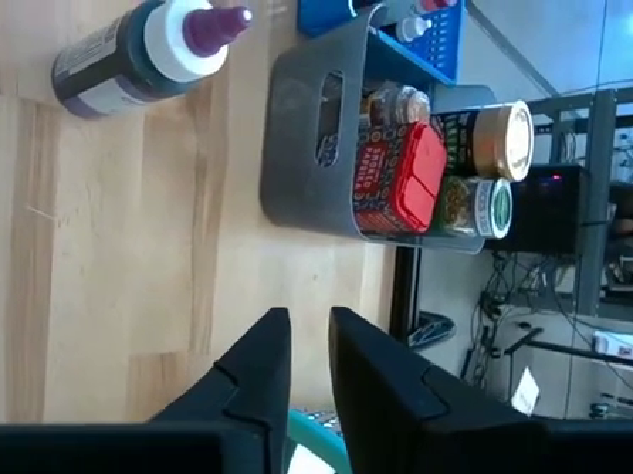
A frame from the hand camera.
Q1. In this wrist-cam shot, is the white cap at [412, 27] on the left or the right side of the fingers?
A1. Right.

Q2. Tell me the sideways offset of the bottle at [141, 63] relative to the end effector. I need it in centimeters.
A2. 5.9 centimeters left.

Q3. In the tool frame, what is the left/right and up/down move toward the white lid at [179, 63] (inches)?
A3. 1.7 inches left, then 2.4 inches up.

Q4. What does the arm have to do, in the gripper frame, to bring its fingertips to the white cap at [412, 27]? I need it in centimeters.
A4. 9.6 centimeters right, then 9.5 centimeters up, then 30.6 centimeters forward.

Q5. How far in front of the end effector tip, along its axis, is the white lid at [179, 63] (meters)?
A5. 0.076 meters.

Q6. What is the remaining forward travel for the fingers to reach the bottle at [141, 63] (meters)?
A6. 0.083 meters.

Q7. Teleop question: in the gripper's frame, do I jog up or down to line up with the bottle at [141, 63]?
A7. Up.

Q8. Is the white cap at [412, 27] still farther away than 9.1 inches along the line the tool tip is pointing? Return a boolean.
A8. True

